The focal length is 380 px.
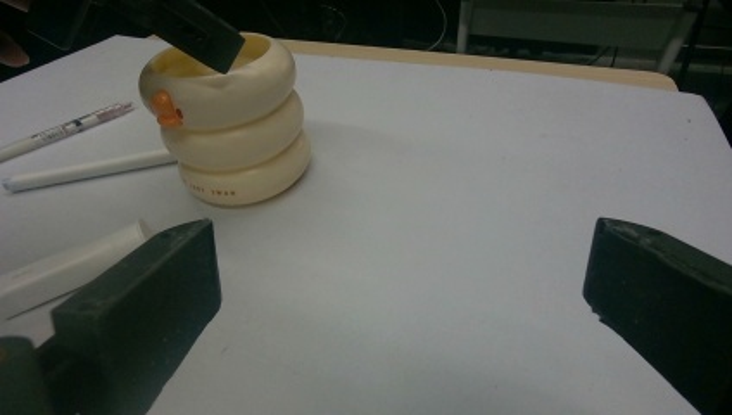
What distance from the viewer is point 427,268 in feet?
0.751

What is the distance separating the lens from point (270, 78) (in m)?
0.235

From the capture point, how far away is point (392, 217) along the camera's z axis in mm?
264

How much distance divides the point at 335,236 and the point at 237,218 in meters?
0.076

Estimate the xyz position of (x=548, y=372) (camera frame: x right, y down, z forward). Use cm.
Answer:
(8.8, 8.0, 17.9)

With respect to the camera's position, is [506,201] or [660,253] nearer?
[660,253]

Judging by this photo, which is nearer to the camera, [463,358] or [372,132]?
[463,358]

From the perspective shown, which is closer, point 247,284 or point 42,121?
point 247,284

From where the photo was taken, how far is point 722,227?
23.7cm

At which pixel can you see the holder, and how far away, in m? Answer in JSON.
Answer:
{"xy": [242, 130], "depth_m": 0.238}

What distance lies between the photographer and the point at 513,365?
0.183 m

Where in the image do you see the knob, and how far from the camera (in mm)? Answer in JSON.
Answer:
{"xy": [166, 108], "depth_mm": 219}

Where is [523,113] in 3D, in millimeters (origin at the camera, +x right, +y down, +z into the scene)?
(150, -88, 352)

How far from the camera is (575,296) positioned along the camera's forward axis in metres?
0.208

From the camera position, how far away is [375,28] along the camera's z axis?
5.763 ft

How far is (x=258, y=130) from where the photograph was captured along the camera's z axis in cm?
24.3

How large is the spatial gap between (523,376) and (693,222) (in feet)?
0.547

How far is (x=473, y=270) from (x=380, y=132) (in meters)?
0.168

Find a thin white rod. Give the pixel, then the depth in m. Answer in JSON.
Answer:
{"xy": [87, 172], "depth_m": 0.320}

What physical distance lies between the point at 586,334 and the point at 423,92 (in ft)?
0.918
